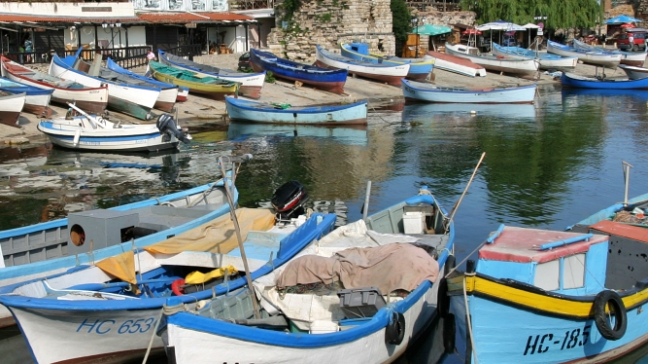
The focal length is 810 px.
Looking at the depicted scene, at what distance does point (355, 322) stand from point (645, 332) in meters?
4.12

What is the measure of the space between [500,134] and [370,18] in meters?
22.2

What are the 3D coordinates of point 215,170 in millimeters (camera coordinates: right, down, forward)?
(-2988, -308, 22064)

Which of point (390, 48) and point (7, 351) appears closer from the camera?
point (7, 351)

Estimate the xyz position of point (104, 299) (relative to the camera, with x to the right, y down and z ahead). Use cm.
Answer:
(-249, 133, 900)

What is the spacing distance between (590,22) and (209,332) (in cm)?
5995

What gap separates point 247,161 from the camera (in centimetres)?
2399

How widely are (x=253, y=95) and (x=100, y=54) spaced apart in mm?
7710

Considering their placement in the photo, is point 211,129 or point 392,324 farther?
point 211,129

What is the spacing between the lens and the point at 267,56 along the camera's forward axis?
139 ft

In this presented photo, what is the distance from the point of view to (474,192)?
790 inches

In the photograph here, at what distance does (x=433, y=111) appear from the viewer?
39.4 meters

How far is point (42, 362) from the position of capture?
883cm

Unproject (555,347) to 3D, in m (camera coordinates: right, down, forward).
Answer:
(2.55, 1.85, 9.48)

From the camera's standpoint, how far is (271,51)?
50.6 m

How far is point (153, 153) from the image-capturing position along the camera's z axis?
985 inches

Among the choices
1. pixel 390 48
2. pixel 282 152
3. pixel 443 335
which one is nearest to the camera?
pixel 443 335

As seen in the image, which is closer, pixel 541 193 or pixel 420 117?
pixel 541 193

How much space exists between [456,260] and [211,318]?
23.4 ft

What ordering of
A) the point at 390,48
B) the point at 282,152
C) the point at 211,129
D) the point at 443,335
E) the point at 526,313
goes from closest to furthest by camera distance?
the point at 526,313
the point at 443,335
the point at 282,152
the point at 211,129
the point at 390,48

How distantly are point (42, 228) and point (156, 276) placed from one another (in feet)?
8.37

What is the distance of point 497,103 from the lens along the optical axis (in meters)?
41.3

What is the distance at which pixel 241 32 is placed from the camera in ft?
162
